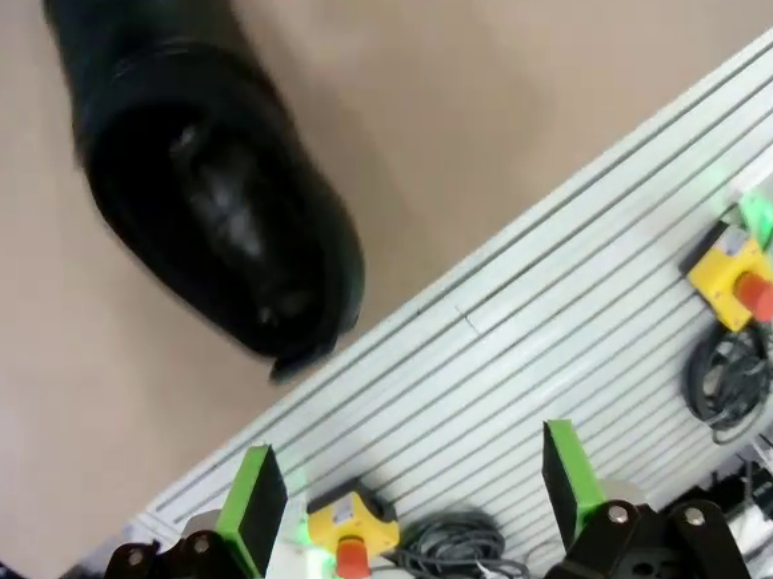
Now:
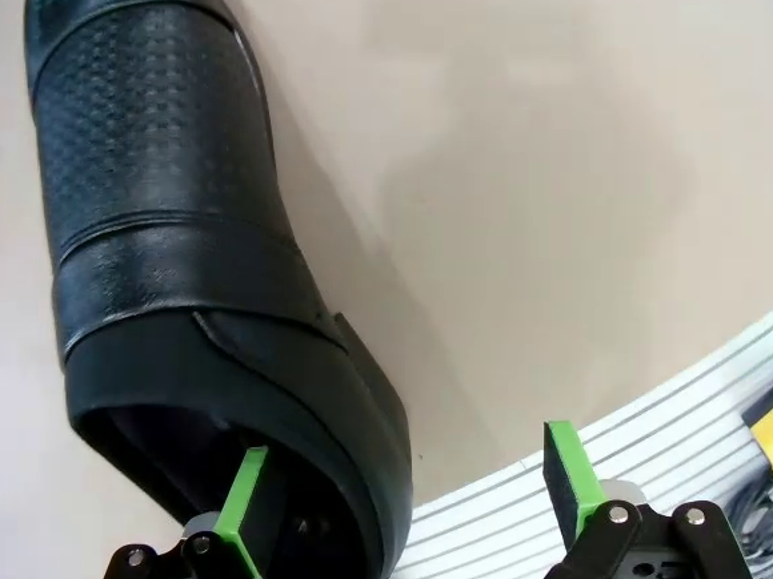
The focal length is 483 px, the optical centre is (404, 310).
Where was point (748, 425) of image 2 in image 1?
[684, 275]
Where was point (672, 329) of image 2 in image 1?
[562, 125]
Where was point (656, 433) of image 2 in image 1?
[594, 289]
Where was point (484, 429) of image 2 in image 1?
[412, 232]
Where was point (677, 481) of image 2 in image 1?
[624, 342]
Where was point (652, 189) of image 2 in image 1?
[517, 9]
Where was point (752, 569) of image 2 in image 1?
[723, 435]
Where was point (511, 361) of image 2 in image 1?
[424, 162]
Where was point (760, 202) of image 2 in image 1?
[618, 16]
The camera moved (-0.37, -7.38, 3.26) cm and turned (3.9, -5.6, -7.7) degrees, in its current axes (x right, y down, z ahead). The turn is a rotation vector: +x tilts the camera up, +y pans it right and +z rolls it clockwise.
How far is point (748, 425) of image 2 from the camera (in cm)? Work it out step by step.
Same point in image 1: (684, 275)
Lens distortion: too large to triangulate
Depth by eye ≈ 36.8 cm
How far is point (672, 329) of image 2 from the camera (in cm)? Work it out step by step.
Same point in image 1: (562, 125)
Lens distortion: too large to triangulate
Depth by eye ≈ 18.7 cm
